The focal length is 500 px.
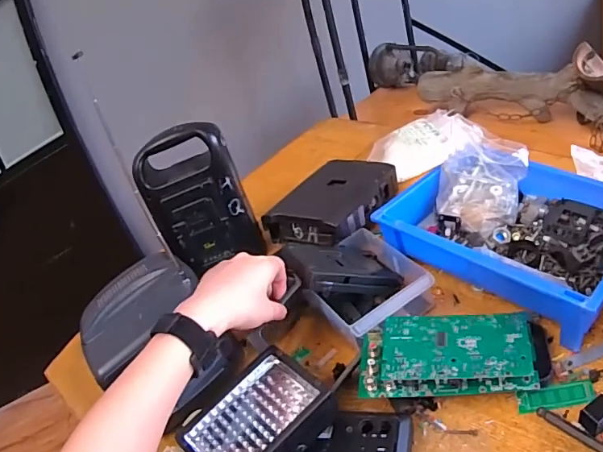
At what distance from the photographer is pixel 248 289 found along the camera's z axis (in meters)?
0.468

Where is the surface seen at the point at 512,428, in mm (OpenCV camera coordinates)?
(196, 196, 419)

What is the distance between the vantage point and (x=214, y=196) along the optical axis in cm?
69.9

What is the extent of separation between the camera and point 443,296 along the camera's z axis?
22.95 inches

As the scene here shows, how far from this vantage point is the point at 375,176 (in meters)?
0.753

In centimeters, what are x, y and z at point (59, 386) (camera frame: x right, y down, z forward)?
(-41.2, 22.9, 71.1)

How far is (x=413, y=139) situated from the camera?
0.829 meters

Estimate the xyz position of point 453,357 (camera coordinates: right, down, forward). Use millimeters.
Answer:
(142, 125, 445)

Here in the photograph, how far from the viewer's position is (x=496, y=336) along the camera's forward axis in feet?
1.476

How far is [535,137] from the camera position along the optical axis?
39.14 inches

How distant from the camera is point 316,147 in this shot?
0.993 m

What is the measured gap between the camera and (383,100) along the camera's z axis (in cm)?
136.8
